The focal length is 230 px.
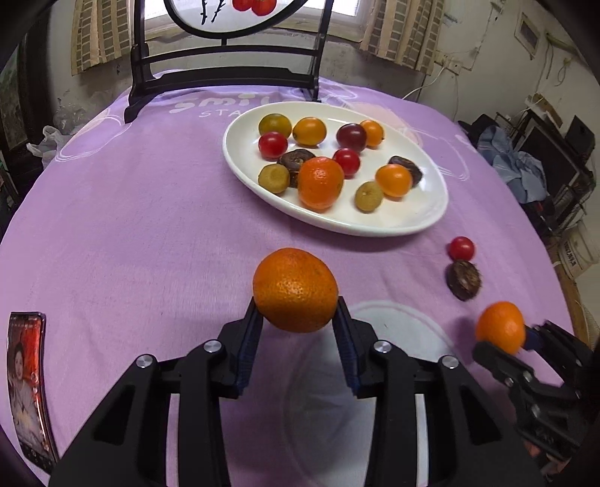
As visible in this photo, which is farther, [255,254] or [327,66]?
[327,66]

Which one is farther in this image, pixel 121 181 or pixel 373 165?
pixel 373 165

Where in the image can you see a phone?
[28, 386]

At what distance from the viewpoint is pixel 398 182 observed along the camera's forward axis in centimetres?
20.6

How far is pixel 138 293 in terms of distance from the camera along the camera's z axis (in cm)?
13.7

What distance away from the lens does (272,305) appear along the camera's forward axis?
96 mm

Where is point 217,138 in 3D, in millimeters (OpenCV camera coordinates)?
(-99, -135, 253)

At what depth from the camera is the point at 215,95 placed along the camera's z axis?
0.339 metres

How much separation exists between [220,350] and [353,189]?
0.199 m

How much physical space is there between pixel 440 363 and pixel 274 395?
98 mm

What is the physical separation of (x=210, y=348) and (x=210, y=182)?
0.571ft

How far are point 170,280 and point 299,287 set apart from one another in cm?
10.7

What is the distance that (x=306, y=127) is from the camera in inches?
9.43

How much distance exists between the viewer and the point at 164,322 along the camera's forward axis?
13.0 centimetres

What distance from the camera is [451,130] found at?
0.423m

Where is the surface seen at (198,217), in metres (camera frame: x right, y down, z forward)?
(-0.084, -0.025, 0.184)

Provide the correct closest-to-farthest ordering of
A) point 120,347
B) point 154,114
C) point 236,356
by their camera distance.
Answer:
point 236,356, point 120,347, point 154,114

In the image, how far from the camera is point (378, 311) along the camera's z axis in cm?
16.0
